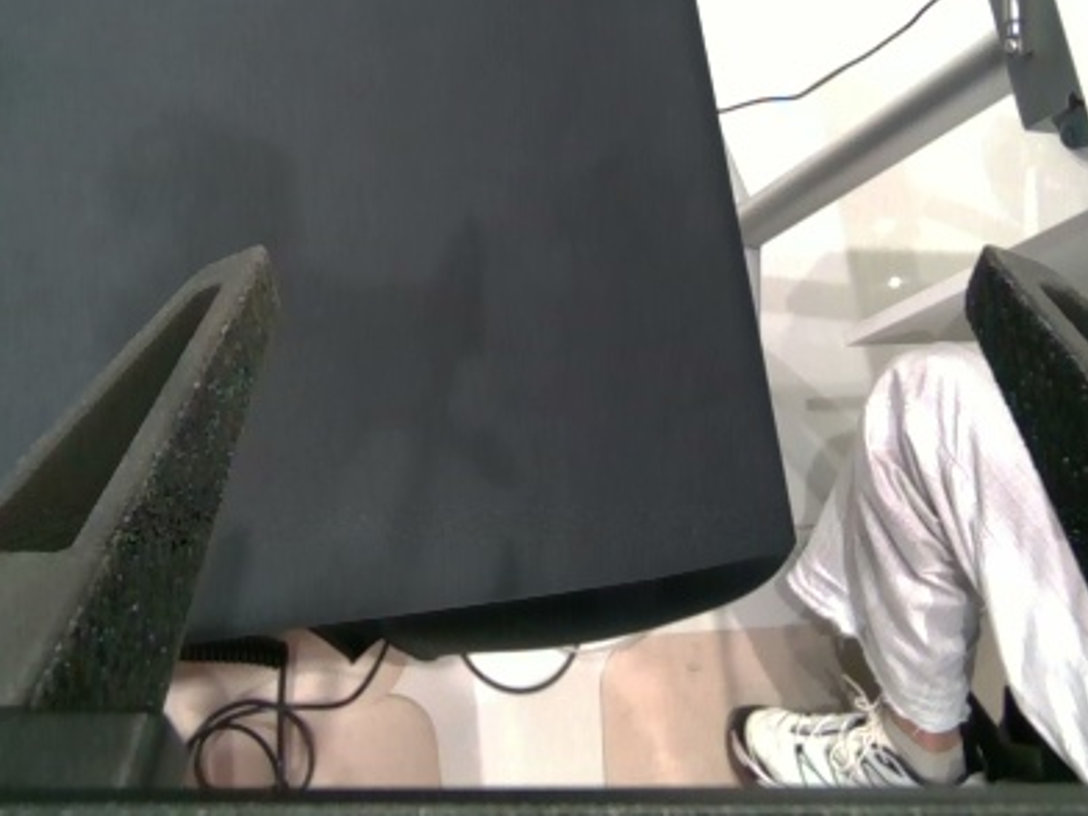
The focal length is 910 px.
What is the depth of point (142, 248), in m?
0.329
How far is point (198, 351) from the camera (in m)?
0.099
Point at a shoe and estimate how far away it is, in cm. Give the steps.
Position in the image: (795, 750)
Edge pixels: (731, 742), (889, 742)
Size in pixels = 889 - 731 = 158 px
Real size ≈ 18.0 cm
Depth = focal length × real size / size in pixels = 910 × 18.0 / 158 = 103.7 cm
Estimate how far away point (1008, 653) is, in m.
0.760
